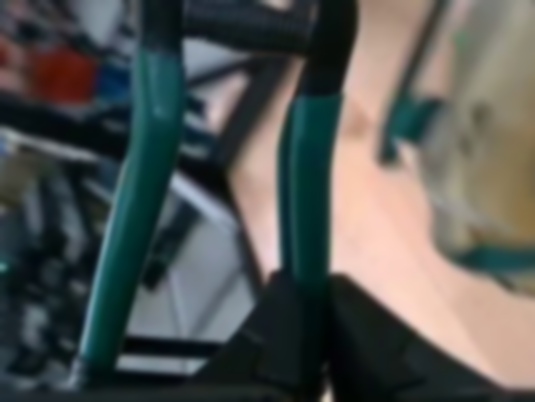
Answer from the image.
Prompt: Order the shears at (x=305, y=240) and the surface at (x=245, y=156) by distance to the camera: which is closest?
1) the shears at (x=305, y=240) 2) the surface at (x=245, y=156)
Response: 1)

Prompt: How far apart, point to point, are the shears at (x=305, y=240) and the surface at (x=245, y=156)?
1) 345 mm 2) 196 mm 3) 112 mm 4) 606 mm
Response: 4)

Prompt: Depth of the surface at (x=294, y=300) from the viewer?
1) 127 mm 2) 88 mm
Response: 2)

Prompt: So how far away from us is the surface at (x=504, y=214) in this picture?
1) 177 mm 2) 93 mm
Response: 1)

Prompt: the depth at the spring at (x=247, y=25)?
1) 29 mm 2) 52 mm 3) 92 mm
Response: 3)

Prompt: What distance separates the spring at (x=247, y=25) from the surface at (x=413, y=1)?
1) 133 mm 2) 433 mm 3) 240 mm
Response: 2)

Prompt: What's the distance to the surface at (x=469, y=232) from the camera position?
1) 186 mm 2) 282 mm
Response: 1)

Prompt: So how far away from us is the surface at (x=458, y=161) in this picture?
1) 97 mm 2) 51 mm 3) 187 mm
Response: 3)

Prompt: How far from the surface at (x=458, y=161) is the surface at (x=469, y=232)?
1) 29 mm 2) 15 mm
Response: 1)

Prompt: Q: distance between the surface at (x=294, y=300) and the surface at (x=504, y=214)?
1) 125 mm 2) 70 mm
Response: 1)

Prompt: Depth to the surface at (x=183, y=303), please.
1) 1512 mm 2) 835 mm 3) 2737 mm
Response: 3)

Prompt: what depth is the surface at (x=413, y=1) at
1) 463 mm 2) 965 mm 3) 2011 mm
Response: 1)

